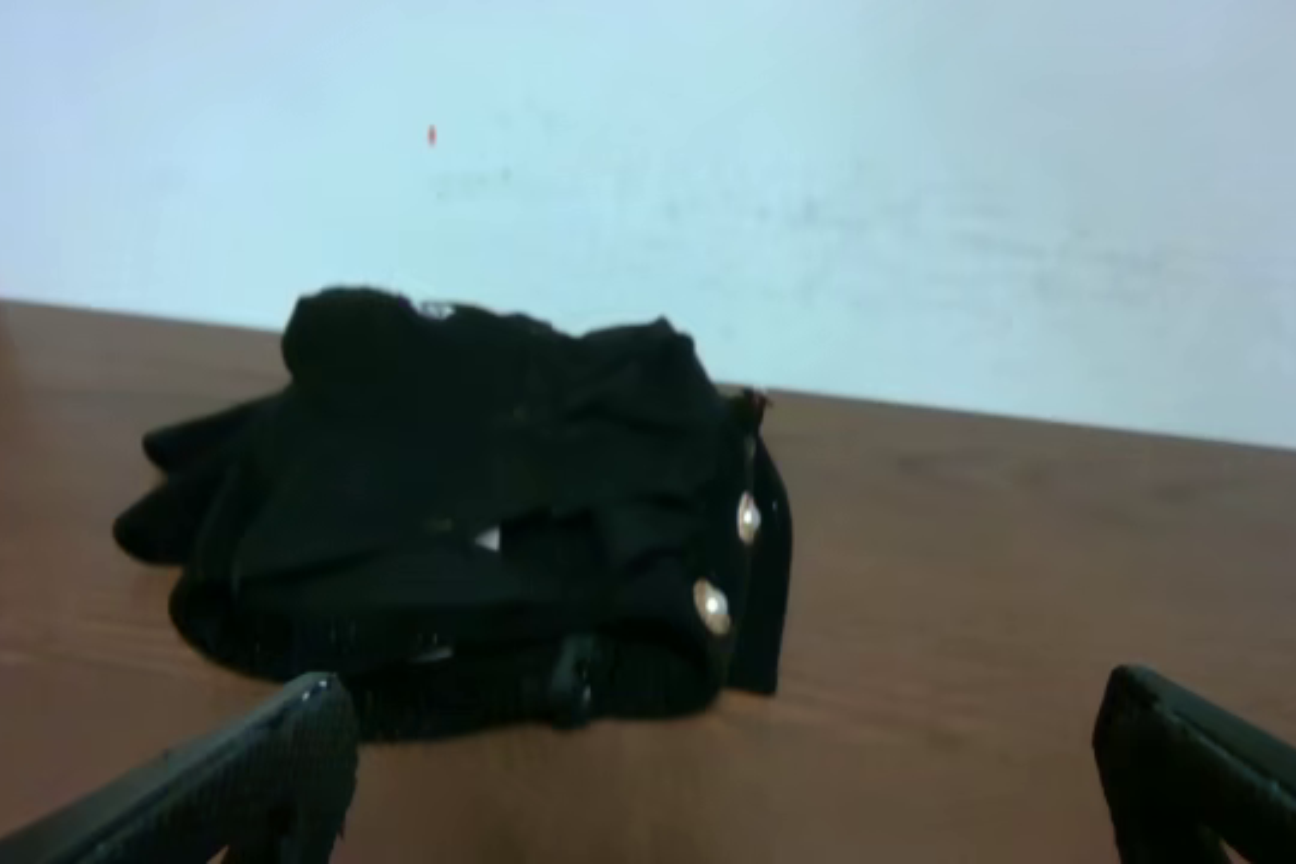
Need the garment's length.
Approximately 0.331m.

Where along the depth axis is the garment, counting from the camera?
Approximately 0.367m.

